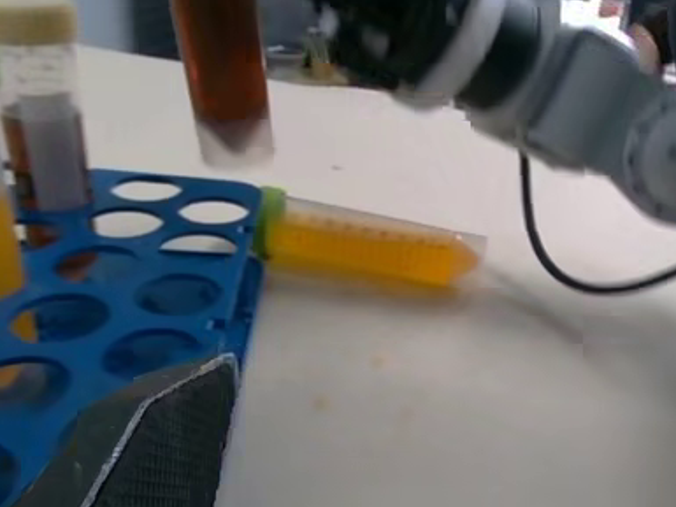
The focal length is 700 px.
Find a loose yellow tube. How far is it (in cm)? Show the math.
Pixel: (367, 241)
Endpoints: (359, 284), (375, 214)
Apparent size = sqrt((375 - 359)^2 + (284 - 214)^2) = 72 px
Actual size ≈ 3.6 cm
Depth = focal length * actual size / apparent size = 700 * 3.6 / 72 = 35.0 cm
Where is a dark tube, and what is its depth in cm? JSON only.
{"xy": [37, 107], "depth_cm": 25.2}
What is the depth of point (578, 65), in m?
0.26
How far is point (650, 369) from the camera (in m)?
0.31
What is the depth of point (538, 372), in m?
0.29
